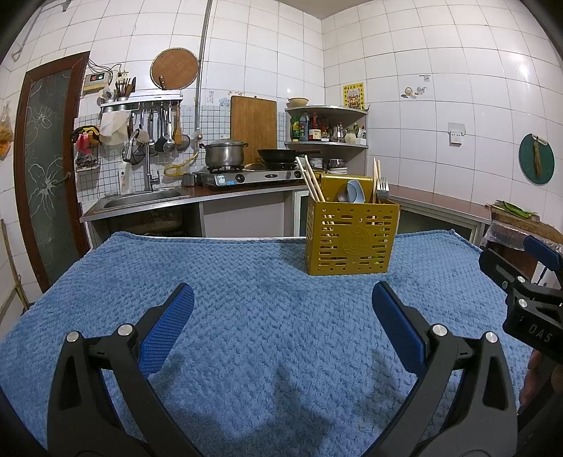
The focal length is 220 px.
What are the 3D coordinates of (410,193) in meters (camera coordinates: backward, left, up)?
(-1.248, -0.852, 0.203)

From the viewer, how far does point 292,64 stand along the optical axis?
5.574 ft

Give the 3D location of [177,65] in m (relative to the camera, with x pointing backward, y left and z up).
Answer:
(-1.126, 0.748, 1.151)

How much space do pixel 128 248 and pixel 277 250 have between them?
349mm

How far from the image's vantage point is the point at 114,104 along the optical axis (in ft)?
2.994

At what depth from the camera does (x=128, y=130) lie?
1084mm

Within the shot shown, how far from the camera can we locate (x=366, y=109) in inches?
66.08

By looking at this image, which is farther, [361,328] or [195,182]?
[195,182]

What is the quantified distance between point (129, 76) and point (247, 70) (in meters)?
0.968

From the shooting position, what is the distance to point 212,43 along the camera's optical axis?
1.219 m

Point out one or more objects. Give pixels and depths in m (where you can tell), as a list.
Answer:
- glossy wall tiles (523, 73)
- yellow caddy (349, 238): 0.348 m
- blue towel (246, 316): 0.263 m

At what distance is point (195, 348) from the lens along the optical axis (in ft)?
0.657

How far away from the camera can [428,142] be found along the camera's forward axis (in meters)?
1.312

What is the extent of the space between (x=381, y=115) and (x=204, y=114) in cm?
146.4

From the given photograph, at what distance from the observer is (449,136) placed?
1151mm

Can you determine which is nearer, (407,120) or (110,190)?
(110,190)

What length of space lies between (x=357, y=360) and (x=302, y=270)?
0.207 metres

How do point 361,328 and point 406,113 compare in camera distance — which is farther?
point 406,113
